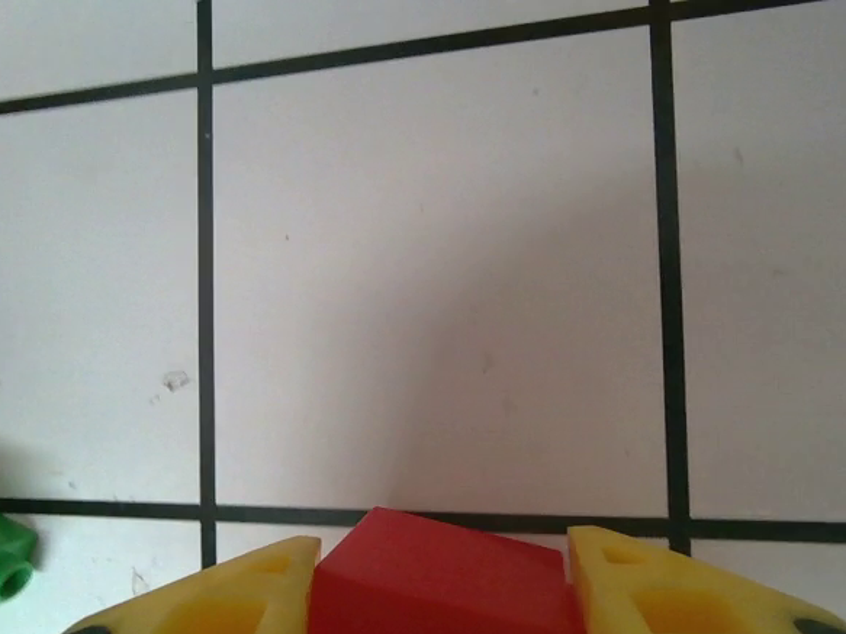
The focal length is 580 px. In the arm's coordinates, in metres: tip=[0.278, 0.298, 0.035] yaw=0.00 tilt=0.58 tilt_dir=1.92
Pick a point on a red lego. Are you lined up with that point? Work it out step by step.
Red lego: at (425, 608)
Where the gripper would land: (443, 565)
Gap right in the image ≈ 0.001 m
Gap up in the image ≈ -0.002 m
Image right, in the arm's axes = (cos(yaw), sin(yaw)) = (cos(0.00), sin(0.00)) = (1.000, 0.000)
Image up, in the arm's axes = (-sin(yaw), cos(yaw)) = (0.000, 1.000)
Move = gap right × image right + gap up × image up = 0.001 × (1.000, 0.000) + (-0.002) × (0.000, 1.000) = (0.001, -0.002) m
New position = tip + move = (0.278, 0.298) + (0.001, -0.002) = (0.279, 0.296) m
Distance to move = √(0.001² + (-0.002)²) = 0.002 m
Lined up (within 0.02 m)? 0.002 < 0.02, so yes
